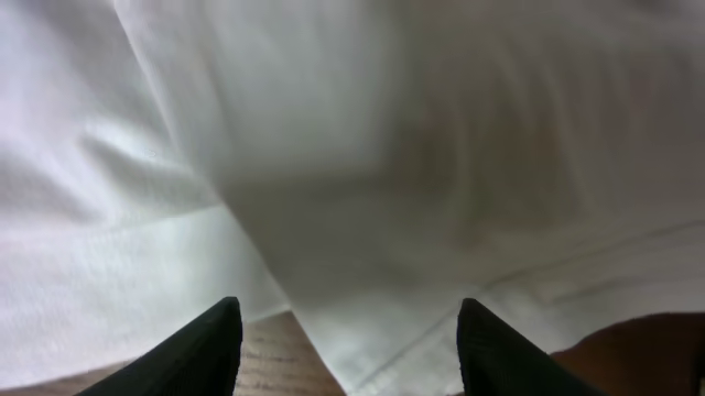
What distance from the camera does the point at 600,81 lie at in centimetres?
13.2

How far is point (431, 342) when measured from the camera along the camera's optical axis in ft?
0.43

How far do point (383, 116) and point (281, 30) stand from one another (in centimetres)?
4.2

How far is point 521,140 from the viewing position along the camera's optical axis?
129mm

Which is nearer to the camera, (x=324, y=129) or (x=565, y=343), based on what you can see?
(x=324, y=129)

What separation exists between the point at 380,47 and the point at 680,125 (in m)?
0.12

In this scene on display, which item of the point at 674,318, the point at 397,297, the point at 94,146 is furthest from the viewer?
the point at 674,318

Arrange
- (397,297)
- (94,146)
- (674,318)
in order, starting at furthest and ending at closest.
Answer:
1. (674,318)
2. (397,297)
3. (94,146)

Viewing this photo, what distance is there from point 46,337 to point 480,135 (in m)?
0.16

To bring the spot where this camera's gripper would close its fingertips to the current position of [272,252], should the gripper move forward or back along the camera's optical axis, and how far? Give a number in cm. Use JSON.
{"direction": "forward", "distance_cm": 2.5}

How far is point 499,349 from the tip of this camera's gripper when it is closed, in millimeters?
39

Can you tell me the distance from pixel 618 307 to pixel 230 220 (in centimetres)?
15.6

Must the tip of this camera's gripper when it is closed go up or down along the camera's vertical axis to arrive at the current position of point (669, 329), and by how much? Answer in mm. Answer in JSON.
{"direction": "down", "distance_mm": 21}

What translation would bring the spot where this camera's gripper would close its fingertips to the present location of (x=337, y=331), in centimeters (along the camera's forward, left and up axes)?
(3.1, 0.4, -1.3)

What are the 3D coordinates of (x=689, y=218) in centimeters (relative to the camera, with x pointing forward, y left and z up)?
(14.5, -13.9, -0.9)

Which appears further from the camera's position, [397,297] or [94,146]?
[397,297]

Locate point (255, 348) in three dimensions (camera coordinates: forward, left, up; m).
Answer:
(0.122, 0.032, -0.052)

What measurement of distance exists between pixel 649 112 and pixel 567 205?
0.05 meters

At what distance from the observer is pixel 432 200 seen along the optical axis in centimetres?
12.7

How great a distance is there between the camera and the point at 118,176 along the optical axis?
0.357 ft

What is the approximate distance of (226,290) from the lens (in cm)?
11.8

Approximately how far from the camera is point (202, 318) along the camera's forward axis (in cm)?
7.9

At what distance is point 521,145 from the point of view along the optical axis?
13.0cm

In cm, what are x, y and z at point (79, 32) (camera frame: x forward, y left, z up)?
(10.3, 7.8, 4.8)

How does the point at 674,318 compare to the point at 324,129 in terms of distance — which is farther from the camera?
the point at 674,318

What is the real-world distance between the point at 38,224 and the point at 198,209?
1.84 inches

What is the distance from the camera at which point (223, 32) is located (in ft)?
0.36
